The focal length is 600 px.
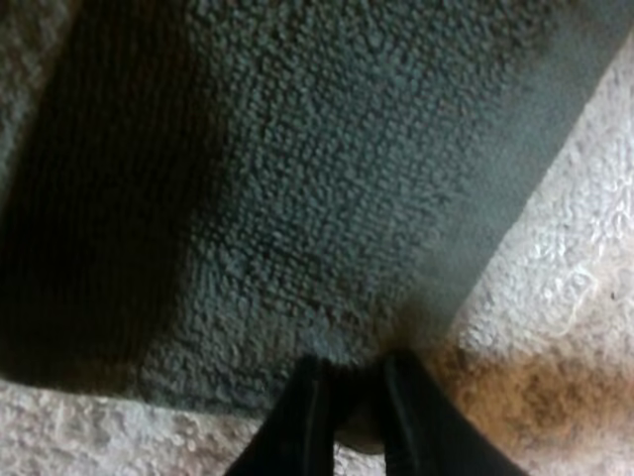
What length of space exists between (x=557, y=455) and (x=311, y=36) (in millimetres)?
112

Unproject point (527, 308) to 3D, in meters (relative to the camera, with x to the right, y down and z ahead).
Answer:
(0.039, 0.012, 0.119)

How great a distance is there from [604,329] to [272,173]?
8.4 cm

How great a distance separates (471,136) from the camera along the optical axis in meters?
0.10

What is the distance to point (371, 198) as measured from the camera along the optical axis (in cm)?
10.6

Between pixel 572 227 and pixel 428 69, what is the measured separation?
0.146 feet

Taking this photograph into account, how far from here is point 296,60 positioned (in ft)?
0.31

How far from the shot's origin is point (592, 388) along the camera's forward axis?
0.14m

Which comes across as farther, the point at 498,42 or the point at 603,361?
the point at 603,361

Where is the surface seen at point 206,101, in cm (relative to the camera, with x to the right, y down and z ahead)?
(-1.9, -2.3, 9.5)

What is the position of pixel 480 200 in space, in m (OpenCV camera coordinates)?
(0.027, -0.009, 0.110)

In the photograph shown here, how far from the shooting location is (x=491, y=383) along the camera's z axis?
0.13 meters

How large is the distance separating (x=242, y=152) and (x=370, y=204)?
0.079ft

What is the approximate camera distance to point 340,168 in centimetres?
10.3

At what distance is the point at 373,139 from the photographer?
102mm

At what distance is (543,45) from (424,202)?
0.03 metres

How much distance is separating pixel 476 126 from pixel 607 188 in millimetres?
37

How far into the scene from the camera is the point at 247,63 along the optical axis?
94 millimetres

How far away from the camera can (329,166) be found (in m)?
0.10
